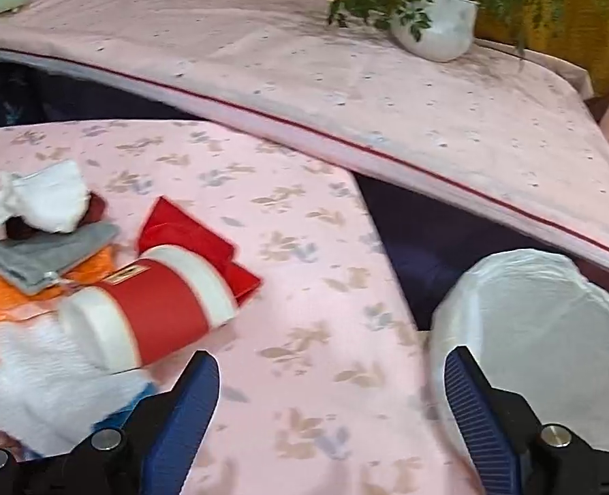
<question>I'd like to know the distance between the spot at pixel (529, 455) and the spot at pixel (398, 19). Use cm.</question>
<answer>76.7</answer>
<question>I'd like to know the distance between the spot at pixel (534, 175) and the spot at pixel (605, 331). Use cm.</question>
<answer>20.9</answer>
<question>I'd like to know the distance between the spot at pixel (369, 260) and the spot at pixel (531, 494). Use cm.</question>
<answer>28.8</answer>
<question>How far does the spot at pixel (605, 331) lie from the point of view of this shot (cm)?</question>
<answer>33.9</answer>
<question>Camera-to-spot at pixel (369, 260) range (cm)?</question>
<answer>34.5</answer>
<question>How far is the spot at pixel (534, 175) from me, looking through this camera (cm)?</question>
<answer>45.2</answer>
